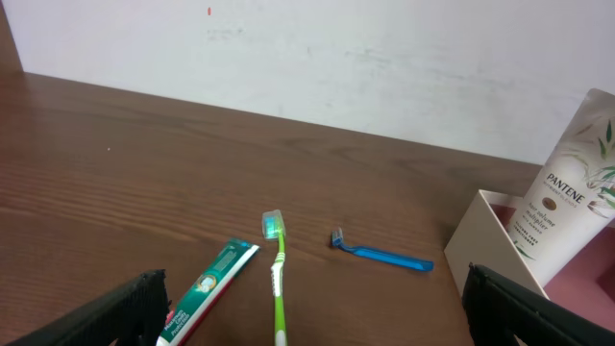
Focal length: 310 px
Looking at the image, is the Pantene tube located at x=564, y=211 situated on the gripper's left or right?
Right.
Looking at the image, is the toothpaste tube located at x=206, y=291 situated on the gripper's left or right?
Left.
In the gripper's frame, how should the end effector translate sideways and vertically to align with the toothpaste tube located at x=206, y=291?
0.082 m left and 0.122 m down.
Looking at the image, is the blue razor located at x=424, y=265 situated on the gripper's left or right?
Right.
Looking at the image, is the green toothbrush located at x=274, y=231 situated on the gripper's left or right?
Left.
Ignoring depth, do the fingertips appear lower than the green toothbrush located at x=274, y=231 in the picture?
Yes.
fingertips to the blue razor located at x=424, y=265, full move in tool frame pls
0.121 m right, 0.160 m down and 0.182 m forward.
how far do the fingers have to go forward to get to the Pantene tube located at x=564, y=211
0.121 m.
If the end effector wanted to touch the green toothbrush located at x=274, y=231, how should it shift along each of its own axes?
0.037 m left, 0.126 m down and 0.197 m forward.
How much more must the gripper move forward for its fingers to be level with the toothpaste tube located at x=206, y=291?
0.111 m.
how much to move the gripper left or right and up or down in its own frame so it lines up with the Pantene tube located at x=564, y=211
0.188 m right and 0.053 m down.
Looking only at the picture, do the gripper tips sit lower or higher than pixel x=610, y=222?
Lower.
